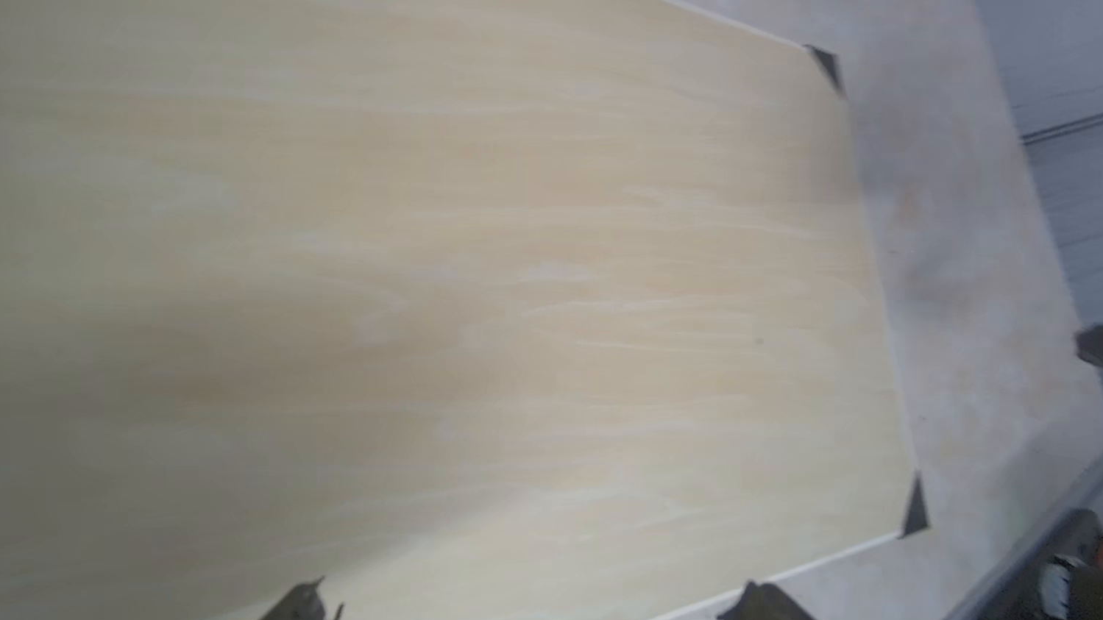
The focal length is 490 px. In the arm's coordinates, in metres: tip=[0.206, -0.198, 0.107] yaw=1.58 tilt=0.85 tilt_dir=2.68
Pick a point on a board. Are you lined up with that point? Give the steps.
Board: pixel (369, 259)
Where the gripper would land if lowered vertically: (402, 538)
Offset right in the image ≈ -0.019 m
Offset up in the image ≈ 0.092 m
Image right, in the arm's axes = (cos(yaw), sin(yaw)) = (cos(1.58), sin(1.58)) = (-0.009, 1.000)
Image up, in the arm's axes = (-sin(yaw), cos(yaw)) = (-1.000, -0.009)
Move = offset right × image right + offset up × image up = -0.019 × (-0.009, 1.000) + 0.092 × (-1.000, -0.009) = (-0.092, -0.020) m
New position = tip + move = (0.206, -0.198) + (-0.092, -0.020) = (0.114, -0.218) m
Distance to move = √((-0.092)² + (-0.020)²) = 0.094 m
Lined up (within 0.02 m)? 0.094 ≥ 0.02, so no
